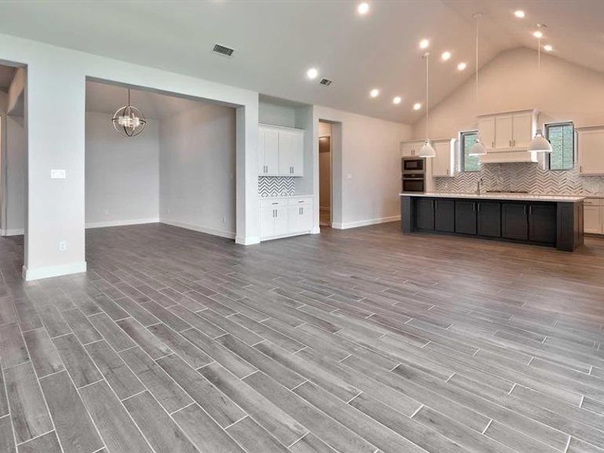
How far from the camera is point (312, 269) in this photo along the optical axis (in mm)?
4987

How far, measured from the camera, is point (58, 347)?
8.06 ft

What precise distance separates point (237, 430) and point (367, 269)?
3.49 meters

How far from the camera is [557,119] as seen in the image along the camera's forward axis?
29.3 ft

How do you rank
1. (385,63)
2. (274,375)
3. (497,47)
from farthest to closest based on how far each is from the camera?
(497,47) > (385,63) > (274,375)

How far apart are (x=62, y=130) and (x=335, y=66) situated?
192 inches

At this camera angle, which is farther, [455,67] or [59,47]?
[455,67]

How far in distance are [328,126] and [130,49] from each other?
7.30m

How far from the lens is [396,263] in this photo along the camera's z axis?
5.35 m

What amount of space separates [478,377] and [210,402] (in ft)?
5.12

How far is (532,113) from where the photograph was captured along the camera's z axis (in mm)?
8748

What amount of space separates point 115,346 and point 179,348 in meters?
0.46

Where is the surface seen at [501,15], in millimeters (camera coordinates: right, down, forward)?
(3621, -3857, 7011)

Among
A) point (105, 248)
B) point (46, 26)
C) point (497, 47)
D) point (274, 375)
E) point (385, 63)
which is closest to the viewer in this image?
point (274, 375)

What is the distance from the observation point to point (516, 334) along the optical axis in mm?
2926

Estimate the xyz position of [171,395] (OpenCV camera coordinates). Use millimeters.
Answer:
(-704, 912, 1933)

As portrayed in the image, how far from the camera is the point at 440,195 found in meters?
8.18

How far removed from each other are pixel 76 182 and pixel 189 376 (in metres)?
3.62

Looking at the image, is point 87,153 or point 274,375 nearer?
point 274,375

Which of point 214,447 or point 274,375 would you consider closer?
point 214,447

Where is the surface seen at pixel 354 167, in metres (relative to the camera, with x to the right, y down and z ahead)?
(1.31, -1.49, 9.49)

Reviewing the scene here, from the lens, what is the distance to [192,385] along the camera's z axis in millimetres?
2044

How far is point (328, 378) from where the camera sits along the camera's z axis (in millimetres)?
2173
